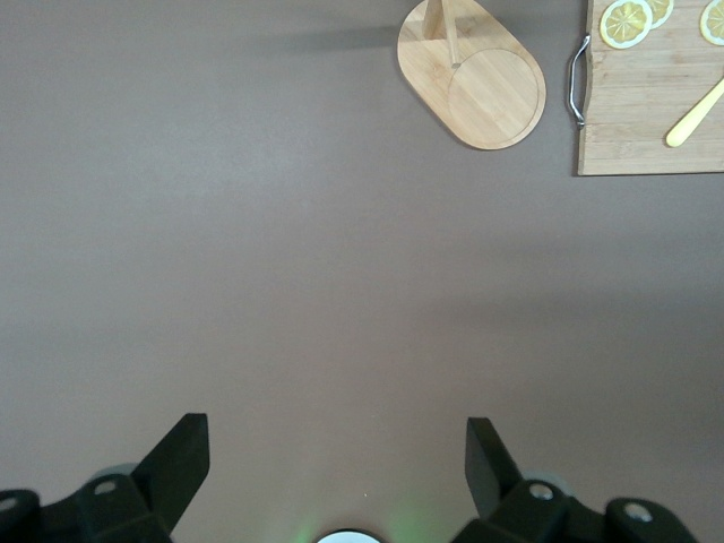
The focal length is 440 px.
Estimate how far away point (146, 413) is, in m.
0.679
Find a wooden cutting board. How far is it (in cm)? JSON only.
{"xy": [641, 87], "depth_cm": 55.9}
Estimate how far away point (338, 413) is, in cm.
67.0
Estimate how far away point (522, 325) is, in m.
0.637
